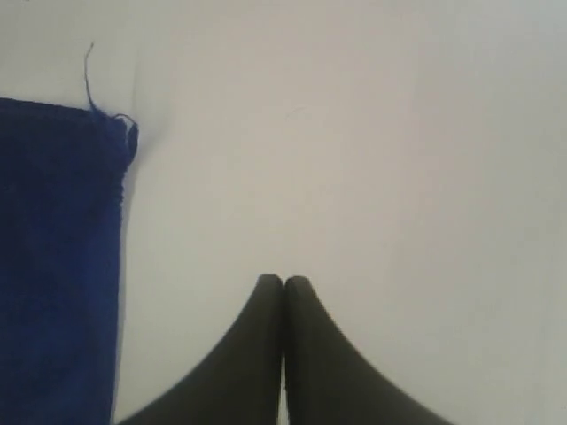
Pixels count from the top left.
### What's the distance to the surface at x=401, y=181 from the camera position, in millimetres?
216 millimetres

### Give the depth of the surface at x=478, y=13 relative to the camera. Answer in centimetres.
21.6 centimetres

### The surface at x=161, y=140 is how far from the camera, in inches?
8.4 inches

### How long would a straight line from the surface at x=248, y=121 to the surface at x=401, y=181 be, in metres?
0.081 metres

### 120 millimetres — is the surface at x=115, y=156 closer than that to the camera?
Nope

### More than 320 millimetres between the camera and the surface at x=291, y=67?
Nope

